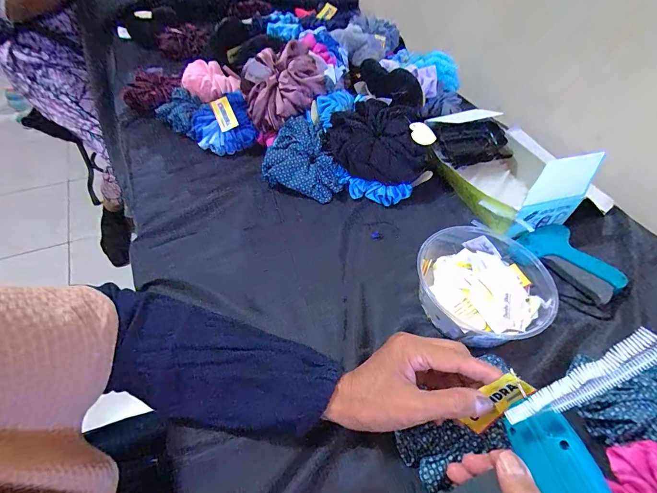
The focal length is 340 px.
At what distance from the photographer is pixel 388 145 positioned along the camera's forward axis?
1.619 ft

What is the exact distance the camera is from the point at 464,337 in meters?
0.35

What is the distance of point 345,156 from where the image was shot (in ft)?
1.63

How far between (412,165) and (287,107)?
0.22 m

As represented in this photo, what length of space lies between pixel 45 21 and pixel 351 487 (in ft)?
4.51

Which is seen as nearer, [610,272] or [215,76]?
[610,272]

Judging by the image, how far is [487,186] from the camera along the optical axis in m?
0.53

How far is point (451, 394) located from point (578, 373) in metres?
0.09

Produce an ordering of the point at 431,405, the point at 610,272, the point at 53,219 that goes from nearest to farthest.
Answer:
1. the point at 431,405
2. the point at 610,272
3. the point at 53,219

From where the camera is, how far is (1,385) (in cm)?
20.7

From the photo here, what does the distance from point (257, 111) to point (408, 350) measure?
0.46 metres

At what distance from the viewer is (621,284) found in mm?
410

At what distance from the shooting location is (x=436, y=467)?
0.28 m

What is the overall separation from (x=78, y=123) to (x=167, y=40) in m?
0.42

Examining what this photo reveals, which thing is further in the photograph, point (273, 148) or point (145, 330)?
point (273, 148)

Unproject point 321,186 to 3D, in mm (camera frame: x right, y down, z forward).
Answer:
(-11, -91, 508)

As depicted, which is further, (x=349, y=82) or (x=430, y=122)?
(x=349, y=82)

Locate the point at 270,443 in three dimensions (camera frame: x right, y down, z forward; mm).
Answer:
(-50, 172, 293)

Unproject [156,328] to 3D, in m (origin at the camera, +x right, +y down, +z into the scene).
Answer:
(-0.152, 0.073, 0.296)

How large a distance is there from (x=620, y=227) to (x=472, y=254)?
11.73 inches

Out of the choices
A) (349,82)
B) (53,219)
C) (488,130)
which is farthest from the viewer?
(53,219)

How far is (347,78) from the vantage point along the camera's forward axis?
2.342 feet

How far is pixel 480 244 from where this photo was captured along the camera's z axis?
1.348 ft
